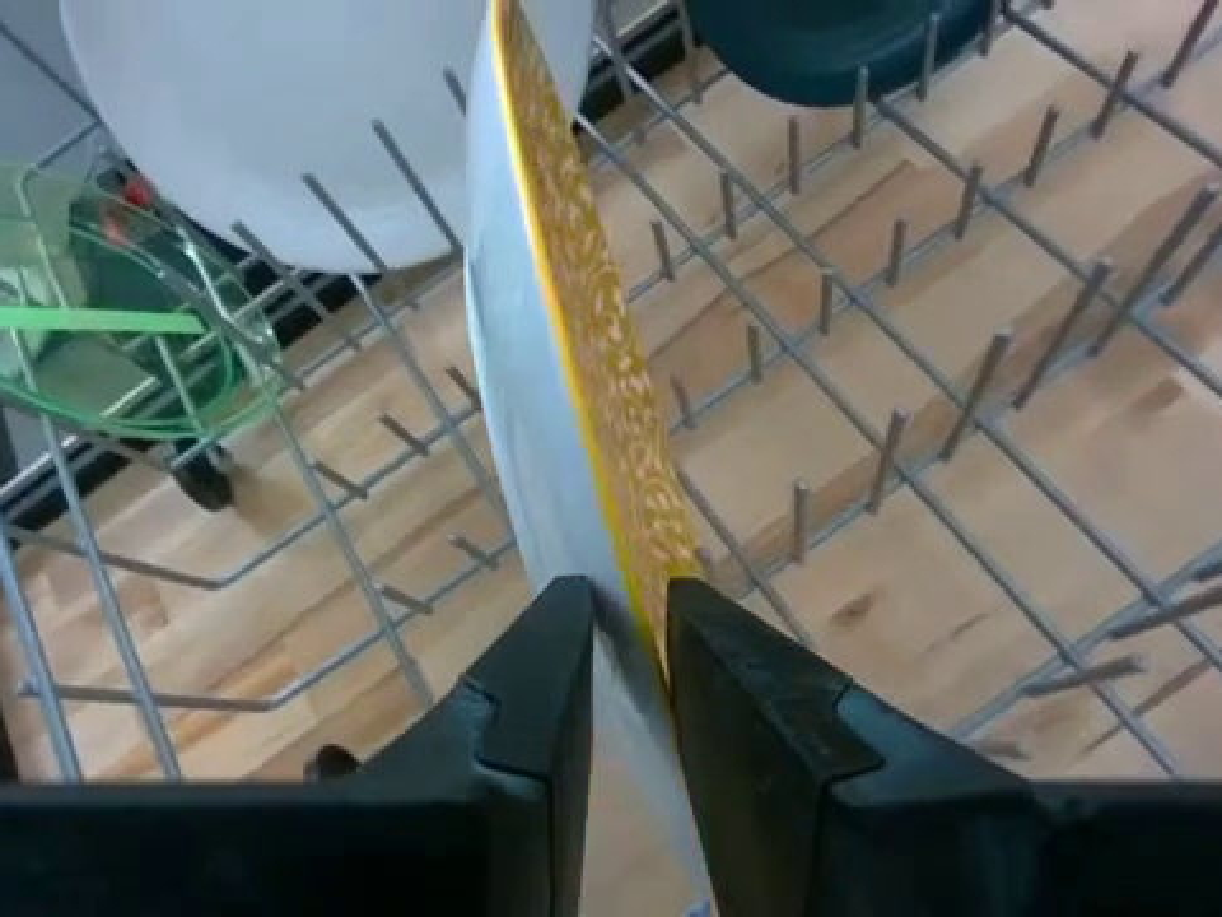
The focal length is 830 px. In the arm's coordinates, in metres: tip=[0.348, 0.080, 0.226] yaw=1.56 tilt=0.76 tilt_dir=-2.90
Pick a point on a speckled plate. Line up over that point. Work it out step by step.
Speckled plate: pixel (574, 406)
Where the gripper would land: (631, 609)
Gap right in the image ≈ -0.004 m
Gap up in the image ≈ 0.022 m
Image right, in the arm's axes = (cos(yaw), sin(yaw)) = (cos(1.56), sin(1.56)) = (0.011, 1.000)
Image up, in the arm's axes = (-sin(yaw), cos(yaw)) = (-1.000, 0.011)
Move = gap right × image right + gap up × image up = -0.004 × (0.011, 1.000) + 0.022 × (-1.000, 0.011) = (-0.022, -0.004) m
Target = tip + move = (0.348, 0.080) + (-0.022, -0.004) = (0.326, 0.076) m
Length of the move = √((-0.022)² + (-0.004)²) = 0.022 m
Lined up already (within 0.02 m)? 0.022 ≥ 0.02, so no
